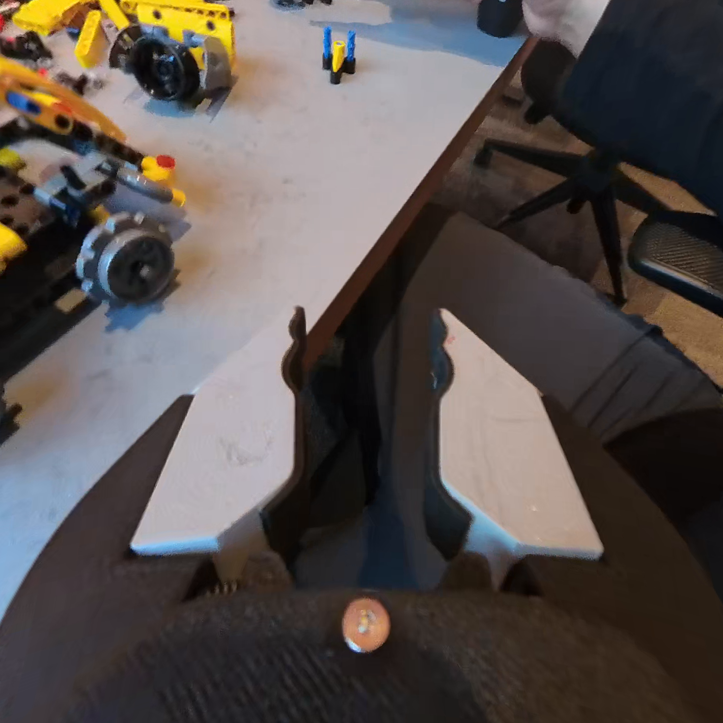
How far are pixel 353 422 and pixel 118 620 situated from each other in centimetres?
22.6

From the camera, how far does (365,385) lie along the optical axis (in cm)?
28.2

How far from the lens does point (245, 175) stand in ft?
0.72

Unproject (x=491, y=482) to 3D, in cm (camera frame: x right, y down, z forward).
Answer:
(2.4, 2.2, 7.3)

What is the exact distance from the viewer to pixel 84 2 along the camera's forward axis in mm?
276

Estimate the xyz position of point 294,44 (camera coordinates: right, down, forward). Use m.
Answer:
(-0.049, -0.233, 0.284)

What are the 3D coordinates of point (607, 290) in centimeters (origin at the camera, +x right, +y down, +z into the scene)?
(68.9, -20.0, 107.9)

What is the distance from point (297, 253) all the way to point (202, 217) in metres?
0.05

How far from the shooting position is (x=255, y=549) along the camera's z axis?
69 millimetres

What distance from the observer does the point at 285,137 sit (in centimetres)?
23.6

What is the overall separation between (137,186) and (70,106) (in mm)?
34

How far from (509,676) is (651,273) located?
319mm

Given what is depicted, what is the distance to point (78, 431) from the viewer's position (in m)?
0.15

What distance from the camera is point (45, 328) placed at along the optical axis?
0.17 m

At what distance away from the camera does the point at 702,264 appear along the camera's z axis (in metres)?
0.27

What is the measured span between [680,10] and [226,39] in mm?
288

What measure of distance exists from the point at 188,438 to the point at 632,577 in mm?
81

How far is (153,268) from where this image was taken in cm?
16.7
